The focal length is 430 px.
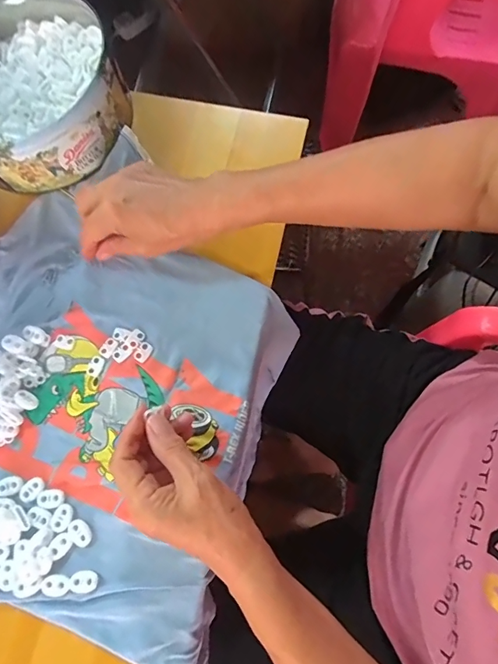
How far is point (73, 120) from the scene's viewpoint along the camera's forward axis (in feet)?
1.323

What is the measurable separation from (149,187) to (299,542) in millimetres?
433

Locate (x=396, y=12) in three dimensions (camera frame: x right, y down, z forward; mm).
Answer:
(224, -483, 668)

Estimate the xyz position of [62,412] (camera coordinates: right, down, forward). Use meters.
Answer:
(-0.170, 0.074, 0.389)

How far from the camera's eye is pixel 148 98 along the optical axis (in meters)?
0.487

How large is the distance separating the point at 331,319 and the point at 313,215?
19.6 centimetres

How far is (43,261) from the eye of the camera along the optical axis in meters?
0.428

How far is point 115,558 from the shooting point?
349mm

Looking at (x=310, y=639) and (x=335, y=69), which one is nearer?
(x=310, y=639)

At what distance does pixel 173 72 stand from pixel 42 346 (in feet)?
2.845

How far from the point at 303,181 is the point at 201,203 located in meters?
0.084

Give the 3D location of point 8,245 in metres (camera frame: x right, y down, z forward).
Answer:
(-0.239, -0.085, 0.429)

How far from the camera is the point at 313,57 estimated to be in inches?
42.46

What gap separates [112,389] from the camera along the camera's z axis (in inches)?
15.44

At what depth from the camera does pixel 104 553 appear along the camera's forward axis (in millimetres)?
351

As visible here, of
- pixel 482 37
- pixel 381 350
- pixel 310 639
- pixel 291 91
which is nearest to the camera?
pixel 310 639

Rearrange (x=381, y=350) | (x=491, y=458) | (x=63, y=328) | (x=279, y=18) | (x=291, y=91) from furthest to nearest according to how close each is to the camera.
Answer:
1. (x=291, y=91)
2. (x=279, y=18)
3. (x=381, y=350)
4. (x=63, y=328)
5. (x=491, y=458)

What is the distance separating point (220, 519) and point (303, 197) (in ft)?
0.843

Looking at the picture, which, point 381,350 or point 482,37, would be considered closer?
point 381,350

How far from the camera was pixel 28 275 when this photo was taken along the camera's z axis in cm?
42.4

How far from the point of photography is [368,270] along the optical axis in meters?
0.948

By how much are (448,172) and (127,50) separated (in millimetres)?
1210

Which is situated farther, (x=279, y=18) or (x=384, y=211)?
(x=279, y=18)
